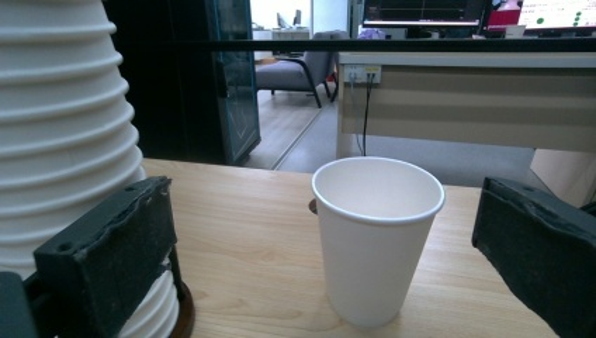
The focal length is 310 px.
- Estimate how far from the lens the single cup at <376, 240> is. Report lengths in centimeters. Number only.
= 18
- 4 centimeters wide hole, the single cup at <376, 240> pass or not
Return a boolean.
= false
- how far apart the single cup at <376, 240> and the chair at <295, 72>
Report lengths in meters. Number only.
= 3.19
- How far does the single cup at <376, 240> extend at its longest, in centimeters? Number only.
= 12
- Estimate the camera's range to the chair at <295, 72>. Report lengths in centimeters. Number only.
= 319
